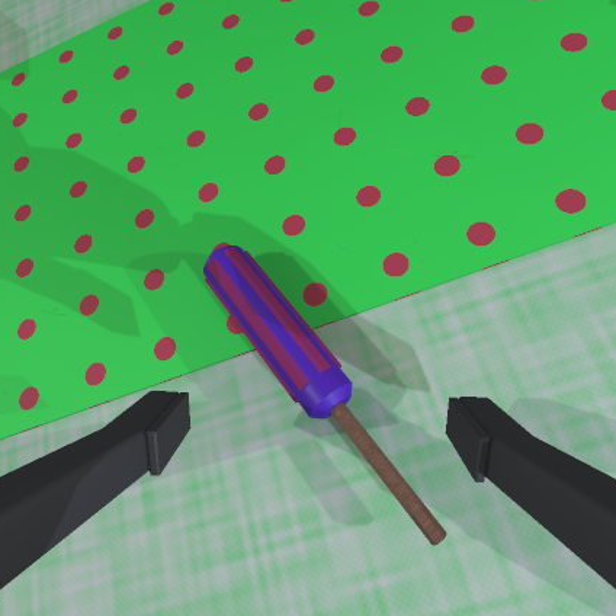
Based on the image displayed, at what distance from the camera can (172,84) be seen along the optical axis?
212mm

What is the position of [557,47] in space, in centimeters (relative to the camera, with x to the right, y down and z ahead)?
(10.0, -10.4, 16.3)

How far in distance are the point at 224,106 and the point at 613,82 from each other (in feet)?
0.532

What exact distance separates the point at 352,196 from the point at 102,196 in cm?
12.2

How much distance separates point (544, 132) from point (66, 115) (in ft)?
0.767

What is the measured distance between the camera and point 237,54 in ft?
0.681

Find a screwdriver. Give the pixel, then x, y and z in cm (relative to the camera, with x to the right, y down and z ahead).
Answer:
(302, 363), at (-0.1, 1.8, 12.7)

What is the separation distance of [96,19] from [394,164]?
21.2 centimetres

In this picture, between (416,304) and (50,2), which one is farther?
(50,2)

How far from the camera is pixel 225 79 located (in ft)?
0.669

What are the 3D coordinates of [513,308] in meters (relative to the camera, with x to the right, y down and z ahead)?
(0.071, 0.001, 0.136)

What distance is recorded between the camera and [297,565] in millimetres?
126

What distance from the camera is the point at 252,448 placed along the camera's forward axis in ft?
0.467

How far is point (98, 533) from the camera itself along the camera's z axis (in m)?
0.146

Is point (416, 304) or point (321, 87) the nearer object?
point (416, 304)

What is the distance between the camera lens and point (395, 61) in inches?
7.13

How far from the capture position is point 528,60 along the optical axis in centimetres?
16.5
